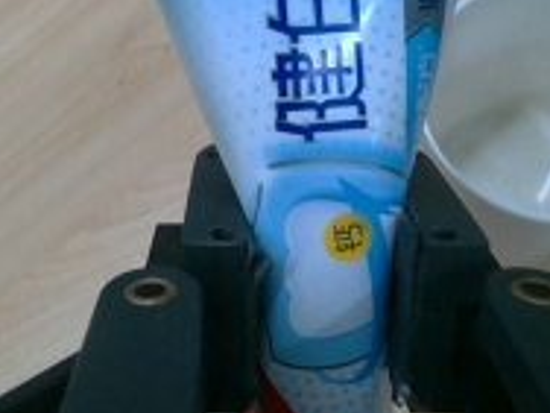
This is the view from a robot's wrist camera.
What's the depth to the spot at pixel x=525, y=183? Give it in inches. It's 10 in away.
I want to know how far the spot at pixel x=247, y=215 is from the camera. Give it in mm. Maybe 86 mm.
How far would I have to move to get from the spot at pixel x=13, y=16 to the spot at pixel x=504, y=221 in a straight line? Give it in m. Around 0.28 m.
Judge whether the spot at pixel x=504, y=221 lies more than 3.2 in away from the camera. Yep
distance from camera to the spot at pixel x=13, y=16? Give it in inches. Maybe 13 in.
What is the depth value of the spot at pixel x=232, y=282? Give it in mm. 80 mm, roughly.
